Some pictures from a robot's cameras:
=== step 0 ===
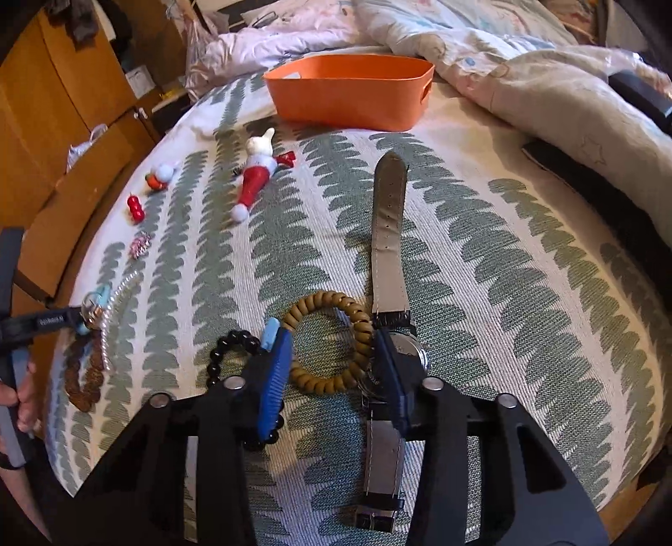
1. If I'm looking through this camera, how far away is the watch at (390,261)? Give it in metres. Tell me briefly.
Roughly 0.15m from the viewpoint.
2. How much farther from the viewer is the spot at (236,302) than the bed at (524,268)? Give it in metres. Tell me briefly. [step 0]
About 0.04m further away.
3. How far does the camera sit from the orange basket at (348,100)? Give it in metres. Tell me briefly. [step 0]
0.23m, roughly.
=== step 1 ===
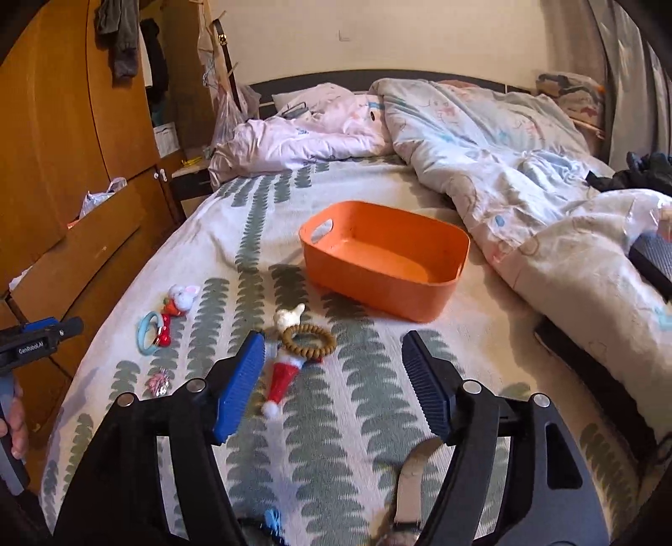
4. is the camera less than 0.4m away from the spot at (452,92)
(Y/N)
N.
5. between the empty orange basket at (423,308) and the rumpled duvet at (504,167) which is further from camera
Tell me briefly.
The rumpled duvet, by depth.
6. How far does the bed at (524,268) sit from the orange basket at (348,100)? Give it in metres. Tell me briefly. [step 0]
Just about 0.22m.
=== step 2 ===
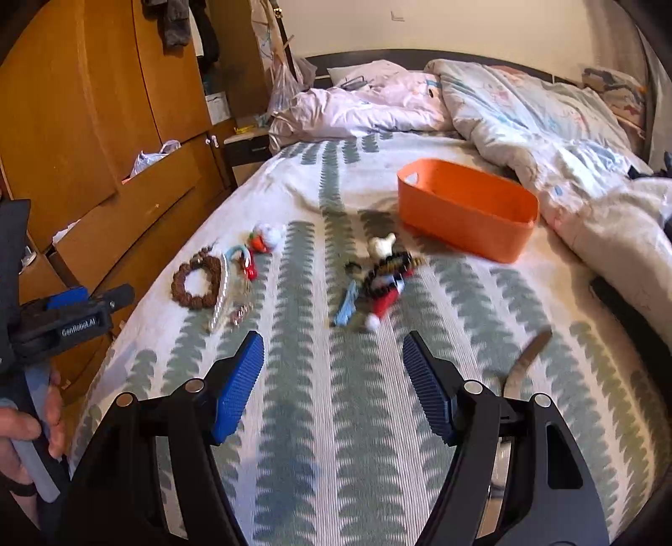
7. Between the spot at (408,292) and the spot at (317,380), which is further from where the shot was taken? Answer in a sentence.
The spot at (408,292), it's more distant.
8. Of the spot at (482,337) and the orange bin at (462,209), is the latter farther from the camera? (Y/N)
Y.
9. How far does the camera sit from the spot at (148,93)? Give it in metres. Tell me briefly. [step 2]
0.82m, roughly.
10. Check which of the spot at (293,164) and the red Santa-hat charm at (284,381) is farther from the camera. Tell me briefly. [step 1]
the spot at (293,164)
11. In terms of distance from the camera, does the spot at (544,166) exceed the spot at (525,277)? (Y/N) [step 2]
Y.
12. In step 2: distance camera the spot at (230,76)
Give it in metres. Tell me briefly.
About 1.36m.
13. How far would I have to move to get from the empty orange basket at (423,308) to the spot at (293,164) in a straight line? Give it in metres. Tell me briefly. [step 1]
Somewhere around 0.73m.
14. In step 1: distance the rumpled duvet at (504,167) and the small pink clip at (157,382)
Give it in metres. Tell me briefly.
roughly 0.66m
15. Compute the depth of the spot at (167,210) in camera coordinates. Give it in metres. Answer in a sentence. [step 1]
It's about 1.43m away.
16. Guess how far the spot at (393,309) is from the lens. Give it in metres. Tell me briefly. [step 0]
Maybe 0.13m.
